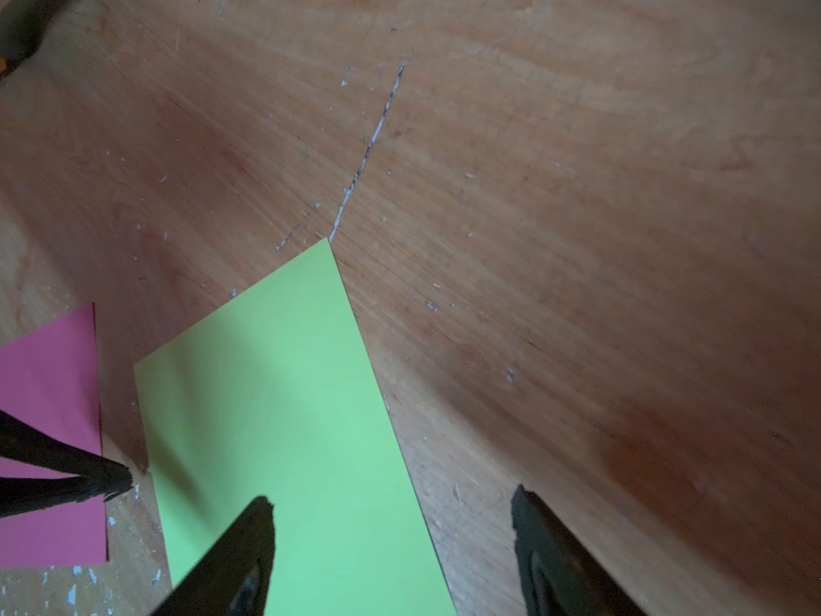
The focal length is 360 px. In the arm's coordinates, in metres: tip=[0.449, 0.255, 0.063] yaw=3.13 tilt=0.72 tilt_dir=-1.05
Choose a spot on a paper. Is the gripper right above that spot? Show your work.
Paper: pixel (263, 410)
Where the gripper would land: (446, 470)
Error right in the image ~ -0.091 m
Error up in the image ~ 0.015 m
Image right, in the arm's axes = (cos(yaw), sin(yaw)) = (cos(3.13), sin(3.13)) = (-1.000, 0.012)
Image up, in the arm's axes = (-sin(yaw), cos(yaw)) = (-0.012, -1.000)
Move = error right * image right + error up * image up = -0.091 * (-1.000, 0.012) + 0.015 * (-0.012, -1.000) = (0.091, -0.016) m
Goal = tip + move = (0.449, 0.255) + (0.091, -0.016) = (0.540, 0.239) m
Distance to move = sqrt(0.091**2 + (-0.016)**2) = 0.092 m
Lined up (within 0.02 m)? 0.092 >= 0.02, so no
